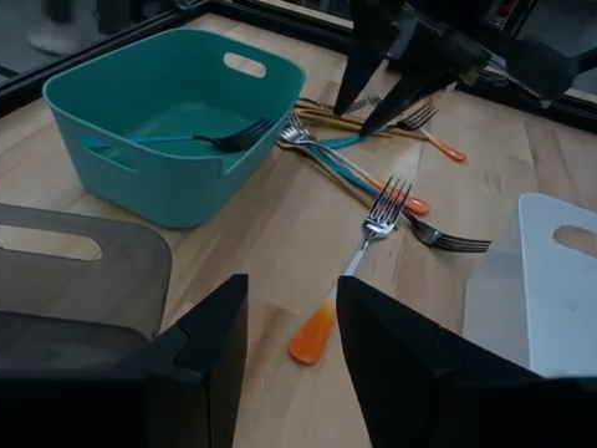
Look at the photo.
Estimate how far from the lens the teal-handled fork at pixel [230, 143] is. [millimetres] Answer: 390 mm
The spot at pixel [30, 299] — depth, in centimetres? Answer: 22.1 cm
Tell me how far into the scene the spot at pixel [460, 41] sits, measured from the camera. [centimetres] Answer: 25.3 cm
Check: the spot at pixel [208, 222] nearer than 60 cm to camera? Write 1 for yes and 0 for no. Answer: 1
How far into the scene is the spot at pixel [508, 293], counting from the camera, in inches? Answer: 9.7 in
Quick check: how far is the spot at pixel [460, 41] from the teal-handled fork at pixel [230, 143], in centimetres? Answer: 21.6 cm
